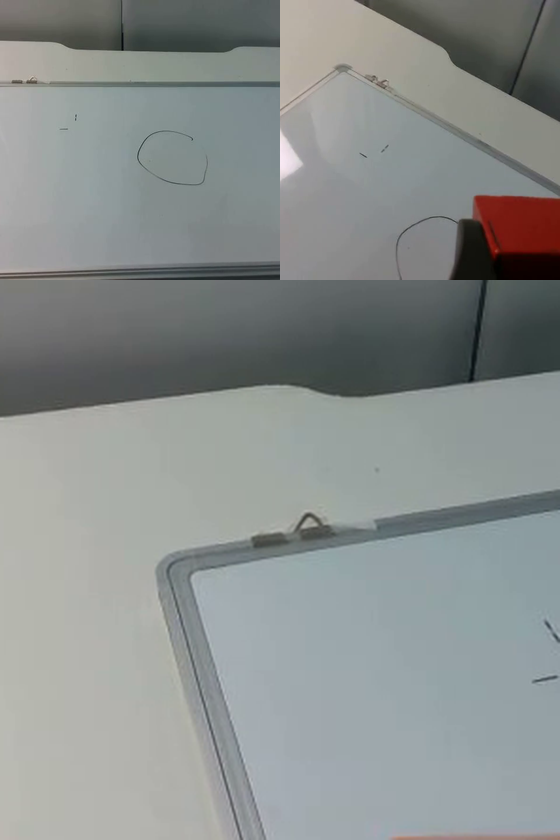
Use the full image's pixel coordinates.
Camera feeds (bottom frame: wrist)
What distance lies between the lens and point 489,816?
1.626ft

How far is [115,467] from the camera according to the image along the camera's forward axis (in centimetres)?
71.4

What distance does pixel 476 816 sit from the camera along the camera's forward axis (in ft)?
1.626

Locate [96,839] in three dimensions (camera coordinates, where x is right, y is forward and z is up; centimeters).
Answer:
(-7.9, 49.3, -12.1)

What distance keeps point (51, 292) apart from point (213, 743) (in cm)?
37.4

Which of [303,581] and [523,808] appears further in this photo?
[303,581]

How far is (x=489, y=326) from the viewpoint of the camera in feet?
2.758

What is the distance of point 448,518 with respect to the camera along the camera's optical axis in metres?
0.660

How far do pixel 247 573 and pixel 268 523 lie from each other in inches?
2.10

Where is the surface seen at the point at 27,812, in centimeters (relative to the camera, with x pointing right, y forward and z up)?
(-11.2, 50.5, -11.2)

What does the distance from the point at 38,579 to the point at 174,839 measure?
197 millimetres

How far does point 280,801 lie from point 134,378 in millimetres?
410

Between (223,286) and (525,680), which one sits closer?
(525,680)

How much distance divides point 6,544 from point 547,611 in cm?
30.0

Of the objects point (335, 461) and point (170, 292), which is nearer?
point (335, 461)

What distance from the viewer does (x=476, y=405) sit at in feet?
2.507

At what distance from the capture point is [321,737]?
0.532 meters

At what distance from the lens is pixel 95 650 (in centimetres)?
58.6

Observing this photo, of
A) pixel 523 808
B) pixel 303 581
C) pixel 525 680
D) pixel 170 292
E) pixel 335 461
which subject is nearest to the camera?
pixel 523 808

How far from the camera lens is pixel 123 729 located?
21.39 inches

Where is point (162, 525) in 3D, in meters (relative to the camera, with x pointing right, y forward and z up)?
(-0.067, 0.667, 0.020)

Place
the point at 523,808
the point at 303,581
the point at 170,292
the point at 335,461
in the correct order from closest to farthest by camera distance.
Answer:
the point at 523,808, the point at 303,581, the point at 335,461, the point at 170,292

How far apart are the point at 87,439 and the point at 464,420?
0.790ft
